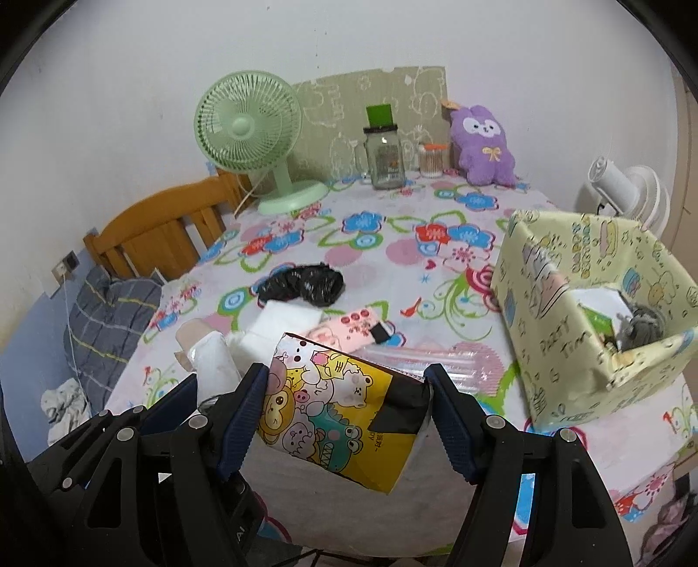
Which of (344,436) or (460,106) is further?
(460,106)

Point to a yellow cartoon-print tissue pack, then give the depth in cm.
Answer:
[336, 410], 9.7 cm

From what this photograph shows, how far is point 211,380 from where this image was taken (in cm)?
13.1

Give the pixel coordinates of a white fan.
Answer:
[628, 188]

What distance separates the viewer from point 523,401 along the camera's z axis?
0.544ft

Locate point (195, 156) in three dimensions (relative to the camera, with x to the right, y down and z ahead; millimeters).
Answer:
(-443, -416, 616)

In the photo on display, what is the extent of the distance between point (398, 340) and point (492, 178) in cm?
45.7

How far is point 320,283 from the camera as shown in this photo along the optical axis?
0.29m

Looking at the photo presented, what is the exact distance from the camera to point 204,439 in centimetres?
6.5

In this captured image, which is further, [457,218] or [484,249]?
[457,218]

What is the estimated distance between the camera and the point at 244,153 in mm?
420

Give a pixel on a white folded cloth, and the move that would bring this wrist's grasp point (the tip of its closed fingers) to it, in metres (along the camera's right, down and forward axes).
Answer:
(284, 323), offset (-0.062, -0.013, 0.126)

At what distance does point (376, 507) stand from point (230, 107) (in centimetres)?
56.8

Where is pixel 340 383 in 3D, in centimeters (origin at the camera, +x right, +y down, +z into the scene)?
(-0.2, 3.4, 10.5)

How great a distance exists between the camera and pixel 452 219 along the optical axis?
0.39 meters

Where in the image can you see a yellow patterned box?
(598,323)

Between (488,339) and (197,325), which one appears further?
(488,339)

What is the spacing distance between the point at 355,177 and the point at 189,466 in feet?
2.28

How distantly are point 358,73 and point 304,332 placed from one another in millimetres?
608

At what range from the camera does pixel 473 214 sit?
0.39 meters

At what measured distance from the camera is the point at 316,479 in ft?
0.52
